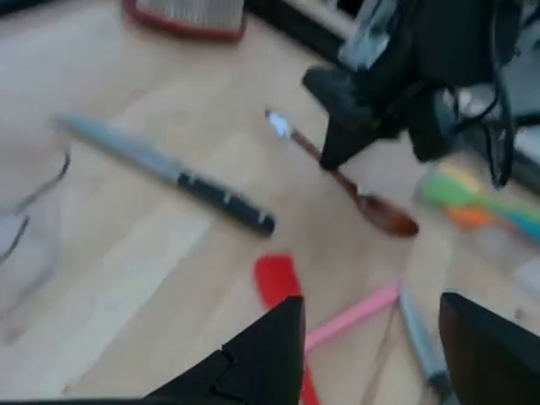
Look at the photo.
> Relative to my gripper, is the red spatula at [277, 278] on the left or the right? Tell me briefly.
The red spatula at [277, 278]? left.
> Is the brown spoon at [399, 230] less than 0.8 m from the gripper's fingertips? True or false?
True
> How far is the red spatula at [277, 278] beyond where the jaws currently end, along the gripper axis (m)? Roughly is fine. Tell me briefly.
About 0.24 m along the axis.
